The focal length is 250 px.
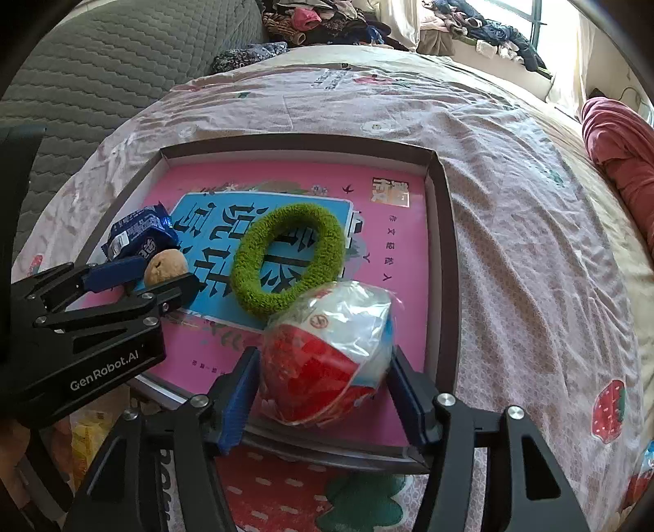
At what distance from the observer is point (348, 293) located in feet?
0.320

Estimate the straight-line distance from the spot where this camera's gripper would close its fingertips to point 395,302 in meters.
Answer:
0.051

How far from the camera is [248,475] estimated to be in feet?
0.339

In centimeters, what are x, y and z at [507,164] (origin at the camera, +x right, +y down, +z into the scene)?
(21.5, -14.3, 21.1)

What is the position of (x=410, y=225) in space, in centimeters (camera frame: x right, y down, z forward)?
(6.2, -4.4, 17.3)

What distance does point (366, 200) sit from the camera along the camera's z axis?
18.8cm

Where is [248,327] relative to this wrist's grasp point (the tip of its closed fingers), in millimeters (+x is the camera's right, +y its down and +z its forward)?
(-46, -12, 14)

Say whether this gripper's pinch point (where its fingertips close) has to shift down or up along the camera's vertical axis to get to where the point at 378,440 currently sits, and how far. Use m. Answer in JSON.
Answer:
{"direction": "down", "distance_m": 0.042}

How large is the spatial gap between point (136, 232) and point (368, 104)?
0.318 meters

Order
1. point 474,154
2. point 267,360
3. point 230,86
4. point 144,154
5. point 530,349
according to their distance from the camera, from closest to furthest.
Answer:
1. point 267,360
2. point 530,349
3. point 474,154
4. point 144,154
5. point 230,86

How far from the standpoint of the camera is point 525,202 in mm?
183

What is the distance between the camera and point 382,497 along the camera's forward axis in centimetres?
9.3

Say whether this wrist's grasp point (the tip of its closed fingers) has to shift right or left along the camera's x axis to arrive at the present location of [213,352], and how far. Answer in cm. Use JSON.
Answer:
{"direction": "left", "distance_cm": 6.8}

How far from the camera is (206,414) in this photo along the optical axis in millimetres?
67

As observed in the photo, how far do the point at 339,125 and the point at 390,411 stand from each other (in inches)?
11.04

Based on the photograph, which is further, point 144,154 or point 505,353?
point 144,154

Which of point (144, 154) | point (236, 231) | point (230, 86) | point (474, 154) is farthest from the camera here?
point (230, 86)

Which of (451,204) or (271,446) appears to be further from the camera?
(451,204)

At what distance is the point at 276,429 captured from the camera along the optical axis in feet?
0.381

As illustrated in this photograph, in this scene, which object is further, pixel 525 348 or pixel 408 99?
pixel 408 99

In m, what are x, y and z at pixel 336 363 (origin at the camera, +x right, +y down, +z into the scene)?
(0.004, 0.025, 0.078)

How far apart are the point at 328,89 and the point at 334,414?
449mm

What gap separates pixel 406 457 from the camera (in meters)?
0.100

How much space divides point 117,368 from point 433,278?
0.172m

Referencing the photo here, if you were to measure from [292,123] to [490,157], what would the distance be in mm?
237

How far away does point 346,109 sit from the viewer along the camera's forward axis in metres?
0.266

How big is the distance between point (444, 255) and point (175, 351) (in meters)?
0.180
